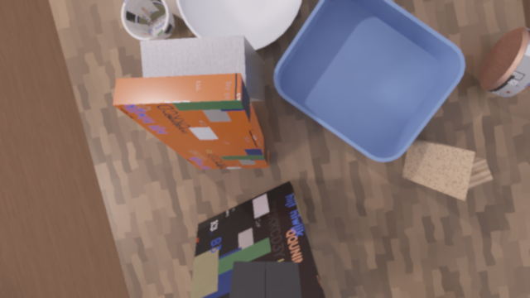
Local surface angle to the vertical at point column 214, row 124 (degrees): 23
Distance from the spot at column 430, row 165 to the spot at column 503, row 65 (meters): 0.152
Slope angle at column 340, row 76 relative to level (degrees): 0
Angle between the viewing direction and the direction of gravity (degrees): 9
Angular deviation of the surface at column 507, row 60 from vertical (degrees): 0
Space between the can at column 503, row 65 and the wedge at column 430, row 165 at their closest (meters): 0.087
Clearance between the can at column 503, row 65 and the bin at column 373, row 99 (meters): 0.044
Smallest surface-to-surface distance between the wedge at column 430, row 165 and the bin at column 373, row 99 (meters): 0.015
